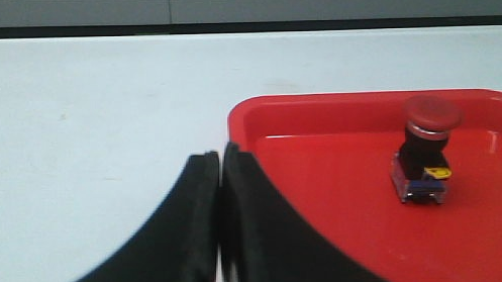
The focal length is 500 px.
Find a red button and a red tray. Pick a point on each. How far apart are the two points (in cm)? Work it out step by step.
Red button: pixel (433, 113), depth ≈ 34.3 cm
Red tray: pixel (467, 254), depth ≈ 33.3 cm
Offset across the image ≈ 9.4 cm
Depth offset = 34.3 - 33.3 = 1.0 cm
Distance = sqrt(offset across the image^2 + depth offset^2) = sqrt(9.4^2 + 1.0^2) = 9.5 cm
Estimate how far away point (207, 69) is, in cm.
54.5
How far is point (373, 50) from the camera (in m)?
0.578
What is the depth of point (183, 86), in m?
0.517
